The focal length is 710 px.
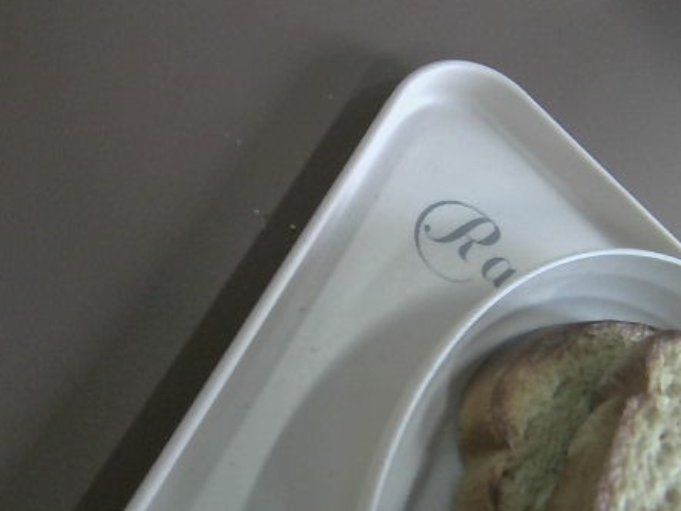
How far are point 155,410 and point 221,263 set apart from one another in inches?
1.56

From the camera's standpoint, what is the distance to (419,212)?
0.691ft

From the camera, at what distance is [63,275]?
159 millimetres

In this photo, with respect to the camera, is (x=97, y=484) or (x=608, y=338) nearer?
(x=97, y=484)

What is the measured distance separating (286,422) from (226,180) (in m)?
0.064

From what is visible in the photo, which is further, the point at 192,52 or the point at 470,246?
the point at 470,246

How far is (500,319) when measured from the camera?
206mm

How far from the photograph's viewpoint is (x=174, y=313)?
0.170m

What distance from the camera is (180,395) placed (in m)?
0.166

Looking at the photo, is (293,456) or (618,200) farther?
(618,200)

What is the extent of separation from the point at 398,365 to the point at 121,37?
112 mm

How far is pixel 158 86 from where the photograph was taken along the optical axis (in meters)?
0.180

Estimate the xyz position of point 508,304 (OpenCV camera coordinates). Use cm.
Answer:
(4.8, 1.4, 20.6)

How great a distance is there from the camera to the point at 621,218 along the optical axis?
9.67 inches

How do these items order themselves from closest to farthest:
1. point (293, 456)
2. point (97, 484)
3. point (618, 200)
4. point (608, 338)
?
point (97, 484) → point (293, 456) → point (608, 338) → point (618, 200)

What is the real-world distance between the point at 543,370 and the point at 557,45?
0.127 m

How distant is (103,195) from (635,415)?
0.140m

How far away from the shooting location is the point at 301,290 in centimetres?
18.4

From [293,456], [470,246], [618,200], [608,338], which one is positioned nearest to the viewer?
[293,456]

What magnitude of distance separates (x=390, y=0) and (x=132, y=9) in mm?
82

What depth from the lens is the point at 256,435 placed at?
17.3 cm

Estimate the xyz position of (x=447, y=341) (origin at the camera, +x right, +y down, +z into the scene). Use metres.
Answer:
(0.028, 0.023, 0.192)

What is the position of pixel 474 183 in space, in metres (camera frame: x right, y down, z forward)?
(0.041, -0.022, 0.223)
